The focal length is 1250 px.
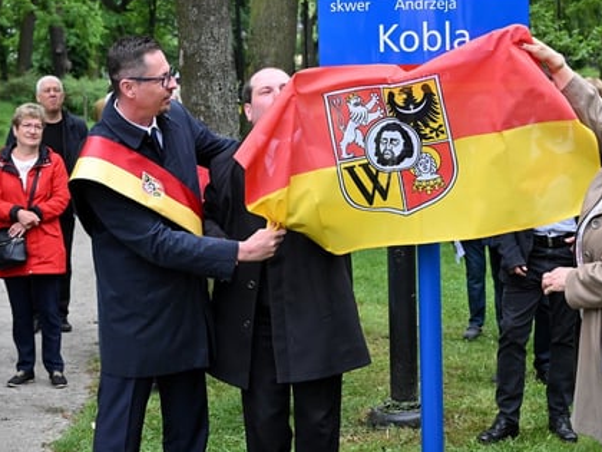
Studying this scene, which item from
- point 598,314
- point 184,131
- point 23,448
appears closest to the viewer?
point 598,314

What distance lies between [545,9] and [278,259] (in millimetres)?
23978

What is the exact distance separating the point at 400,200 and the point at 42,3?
34.4 meters

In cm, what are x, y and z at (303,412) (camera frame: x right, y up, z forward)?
(1, -81, 545)

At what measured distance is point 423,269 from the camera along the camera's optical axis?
5.15 meters

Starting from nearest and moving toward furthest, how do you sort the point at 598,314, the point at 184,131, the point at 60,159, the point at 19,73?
1. the point at 598,314
2. the point at 184,131
3. the point at 60,159
4. the point at 19,73

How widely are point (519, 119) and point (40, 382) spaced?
568 centimetres

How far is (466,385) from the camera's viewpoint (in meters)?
8.99

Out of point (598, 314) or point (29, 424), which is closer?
point (598, 314)

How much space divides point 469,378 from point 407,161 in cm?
454

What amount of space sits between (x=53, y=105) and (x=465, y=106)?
20.7ft

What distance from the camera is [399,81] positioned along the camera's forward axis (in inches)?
194

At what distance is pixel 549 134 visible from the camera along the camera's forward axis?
16.5 ft

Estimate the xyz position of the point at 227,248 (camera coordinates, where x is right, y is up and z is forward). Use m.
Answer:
(-0.30, -0.09, 5.17)

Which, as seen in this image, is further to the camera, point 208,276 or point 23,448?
point 23,448

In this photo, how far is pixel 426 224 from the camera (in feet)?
16.4

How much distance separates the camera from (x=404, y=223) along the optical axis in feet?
16.4

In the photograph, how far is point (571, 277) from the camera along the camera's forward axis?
4.74 m

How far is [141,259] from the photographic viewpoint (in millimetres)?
5408

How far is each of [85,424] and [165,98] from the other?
3496 millimetres

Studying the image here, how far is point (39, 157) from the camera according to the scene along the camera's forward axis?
9.70 m

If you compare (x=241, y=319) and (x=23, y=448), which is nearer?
(x=241, y=319)

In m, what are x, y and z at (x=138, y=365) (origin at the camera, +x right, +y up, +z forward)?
(-0.70, -0.60, 5.41)
